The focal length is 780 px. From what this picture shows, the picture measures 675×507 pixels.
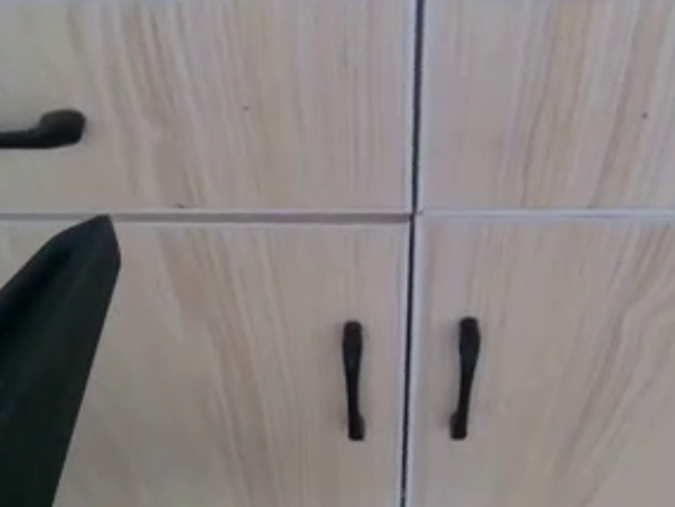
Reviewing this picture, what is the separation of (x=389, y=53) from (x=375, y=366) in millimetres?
275

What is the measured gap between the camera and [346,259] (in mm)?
478

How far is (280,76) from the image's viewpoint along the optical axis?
37.3 cm

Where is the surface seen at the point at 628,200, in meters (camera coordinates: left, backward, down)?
(-0.167, -0.437, -0.030)

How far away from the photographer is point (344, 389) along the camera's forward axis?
60.3 centimetres

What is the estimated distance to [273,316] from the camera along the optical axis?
52.6cm

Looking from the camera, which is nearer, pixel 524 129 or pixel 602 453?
pixel 524 129

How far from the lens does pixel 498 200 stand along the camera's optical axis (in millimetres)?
437

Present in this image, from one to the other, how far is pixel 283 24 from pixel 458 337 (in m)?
0.276

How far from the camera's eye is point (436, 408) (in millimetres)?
623

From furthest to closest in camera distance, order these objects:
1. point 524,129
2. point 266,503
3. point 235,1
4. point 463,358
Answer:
1. point 266,503
2. point 463,358
3. point 524,129
4. point 235,1

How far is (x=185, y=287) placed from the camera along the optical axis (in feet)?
1.653

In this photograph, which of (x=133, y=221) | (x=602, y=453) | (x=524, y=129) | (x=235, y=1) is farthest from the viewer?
(x=602, y=453)

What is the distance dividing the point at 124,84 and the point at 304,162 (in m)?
0.098

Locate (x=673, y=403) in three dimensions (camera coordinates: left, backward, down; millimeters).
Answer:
(-277, -623, 124)

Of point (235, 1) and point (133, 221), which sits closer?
point (235, 1)

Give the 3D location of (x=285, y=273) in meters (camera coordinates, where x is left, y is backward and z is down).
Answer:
(0.032, -0.491, 0.013)

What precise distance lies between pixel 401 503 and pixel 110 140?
503 mm

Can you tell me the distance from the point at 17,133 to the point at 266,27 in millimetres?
139

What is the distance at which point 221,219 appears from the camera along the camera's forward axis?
45.5 cm

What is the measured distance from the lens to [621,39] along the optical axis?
35.4 centimetres

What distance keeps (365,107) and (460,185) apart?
0.253 feet

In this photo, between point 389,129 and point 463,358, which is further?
point 463,358
